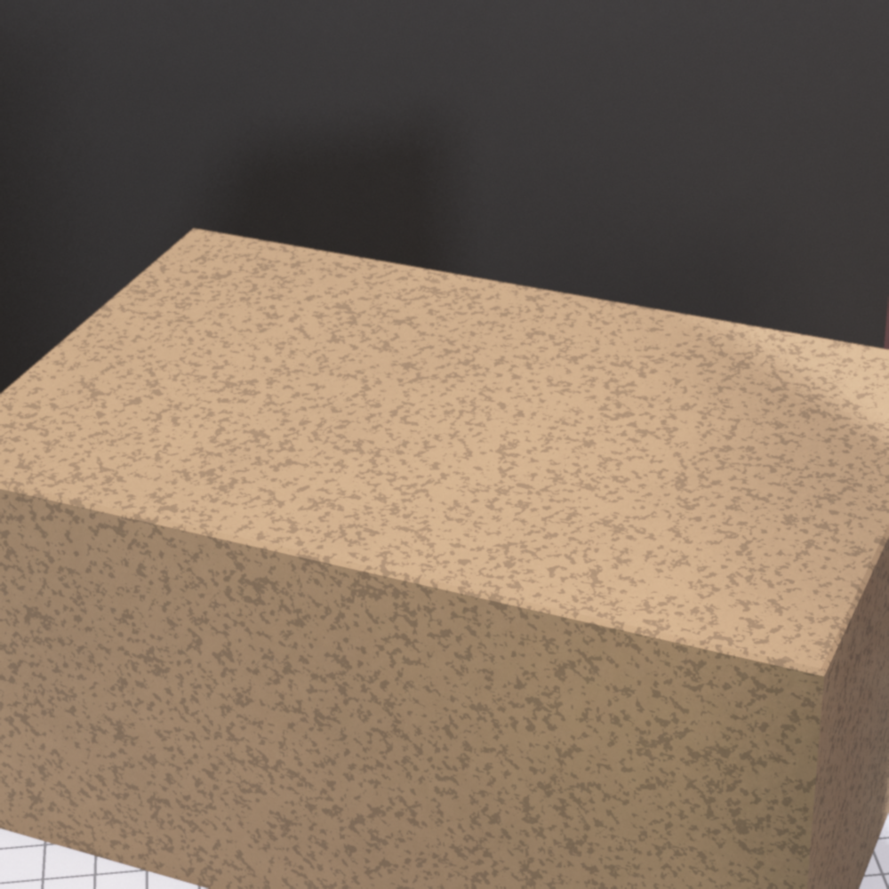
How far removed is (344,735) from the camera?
42.1cm

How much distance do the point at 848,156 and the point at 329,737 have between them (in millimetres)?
521

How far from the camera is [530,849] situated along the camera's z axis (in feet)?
1.37

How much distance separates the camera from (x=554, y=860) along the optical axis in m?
0.41

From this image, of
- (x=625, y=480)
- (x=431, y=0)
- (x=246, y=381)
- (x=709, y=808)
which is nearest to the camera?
(x=709, y=808)

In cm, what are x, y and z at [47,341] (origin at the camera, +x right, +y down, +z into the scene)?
(-15.6, -4.0, 88.7)

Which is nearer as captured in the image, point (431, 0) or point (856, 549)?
point (856, 549)

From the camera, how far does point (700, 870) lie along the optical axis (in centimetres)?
40.2

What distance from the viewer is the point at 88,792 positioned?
458 mm

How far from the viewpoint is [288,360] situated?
1.520 feet

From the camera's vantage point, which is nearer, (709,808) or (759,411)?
(709,808)

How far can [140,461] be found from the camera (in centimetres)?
43.1

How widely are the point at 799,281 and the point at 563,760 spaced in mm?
535

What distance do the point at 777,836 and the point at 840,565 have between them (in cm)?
4.8

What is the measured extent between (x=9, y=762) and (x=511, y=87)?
0.45 m

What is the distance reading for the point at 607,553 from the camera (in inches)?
15.78

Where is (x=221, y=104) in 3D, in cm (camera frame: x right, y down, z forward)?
(-8.3, -12.7, 84.3)

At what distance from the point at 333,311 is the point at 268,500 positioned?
0.07m

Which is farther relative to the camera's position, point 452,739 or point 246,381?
point 246,381

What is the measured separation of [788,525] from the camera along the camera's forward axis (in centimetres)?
40.7

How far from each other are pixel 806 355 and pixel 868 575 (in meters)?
0.08

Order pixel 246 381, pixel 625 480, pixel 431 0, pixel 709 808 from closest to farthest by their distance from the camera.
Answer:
pixel 709 808
pixel 625 480
pixel 246 381
pixel 431 0

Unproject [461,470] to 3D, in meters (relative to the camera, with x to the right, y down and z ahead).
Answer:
(0.003, 0.005, 0.425)
